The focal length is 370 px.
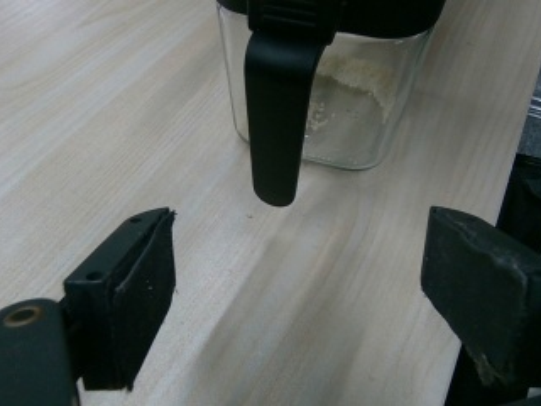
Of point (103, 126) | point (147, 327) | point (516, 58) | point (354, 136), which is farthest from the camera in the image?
point (516, 58)

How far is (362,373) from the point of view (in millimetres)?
120

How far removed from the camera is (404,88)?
0.127 metres

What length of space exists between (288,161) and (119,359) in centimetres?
7.4

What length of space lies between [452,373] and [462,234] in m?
0.064

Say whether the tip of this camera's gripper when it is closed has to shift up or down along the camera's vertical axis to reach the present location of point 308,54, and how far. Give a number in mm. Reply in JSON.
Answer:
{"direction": "up", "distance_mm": 45}

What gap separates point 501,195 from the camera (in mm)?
156

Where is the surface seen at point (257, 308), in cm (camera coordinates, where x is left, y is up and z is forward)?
(0.5, -3.8, 13.2)

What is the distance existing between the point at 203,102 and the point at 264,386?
0.138 meters

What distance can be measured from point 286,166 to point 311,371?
68 mm

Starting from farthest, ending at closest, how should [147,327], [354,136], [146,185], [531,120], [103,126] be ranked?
1. [531,120]
2. [103,126]
3. [146,185]
4. [354,136]
5. [147,327]

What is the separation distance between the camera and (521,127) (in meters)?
0.176

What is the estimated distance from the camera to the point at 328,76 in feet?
0.405

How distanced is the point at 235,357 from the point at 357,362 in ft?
0.134

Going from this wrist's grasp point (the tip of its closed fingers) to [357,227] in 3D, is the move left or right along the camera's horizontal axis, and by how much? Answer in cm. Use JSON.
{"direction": "right", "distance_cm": 2.5}

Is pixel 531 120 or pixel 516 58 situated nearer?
pixel 516 58

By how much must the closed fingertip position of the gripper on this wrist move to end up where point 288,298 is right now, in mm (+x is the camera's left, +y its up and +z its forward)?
(4, -28, 21)

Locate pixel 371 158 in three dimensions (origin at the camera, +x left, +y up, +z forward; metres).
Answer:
(-0.042, 0.019, 0.152)

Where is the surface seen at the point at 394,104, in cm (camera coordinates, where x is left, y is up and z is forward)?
(-4.5, 3.5, 13.1)

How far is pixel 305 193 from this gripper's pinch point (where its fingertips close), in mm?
48

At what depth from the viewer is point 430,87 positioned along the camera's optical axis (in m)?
0.194

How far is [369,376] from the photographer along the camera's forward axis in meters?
0.119

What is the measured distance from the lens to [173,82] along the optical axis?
0.201 meters

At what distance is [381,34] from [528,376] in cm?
8.8

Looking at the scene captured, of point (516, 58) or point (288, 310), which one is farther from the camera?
point (516, 58)

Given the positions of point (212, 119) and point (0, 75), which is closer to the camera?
point (212, 119)

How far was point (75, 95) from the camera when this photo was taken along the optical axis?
197 millimetres
